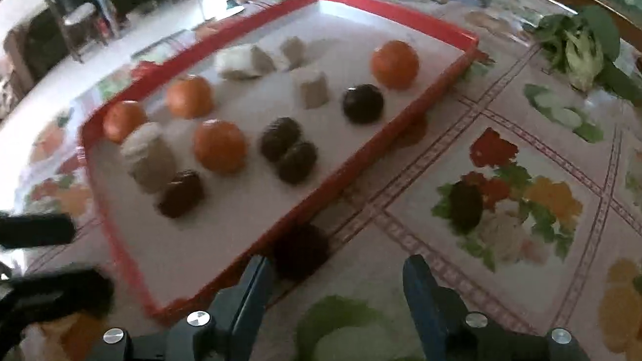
### If the dark round fruit at 361,102 stays put, which way does the tray at 176,264 go to reach it, right or left?
right

### Hey, in this wrist-cam shot, is the tray at 176,264 down or up from the dark round fruit at 361,102?
down

### I'm curious, is the dark round fruit at 361,102 narrower than 5.7 cm?
yes

